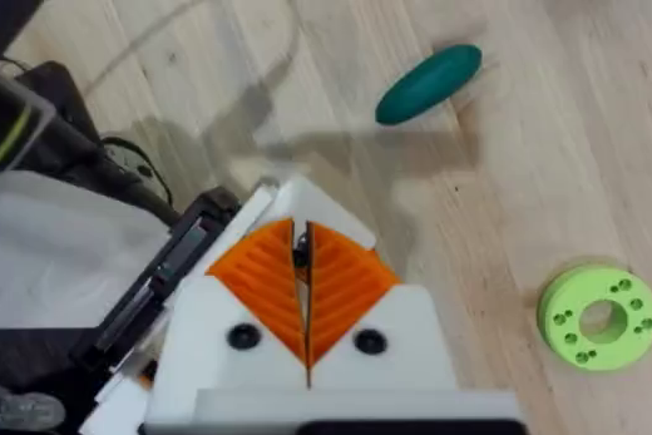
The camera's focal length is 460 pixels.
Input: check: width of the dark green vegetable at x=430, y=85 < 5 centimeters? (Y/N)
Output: Y.
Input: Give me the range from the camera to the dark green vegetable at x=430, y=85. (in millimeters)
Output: 347 millimeters.
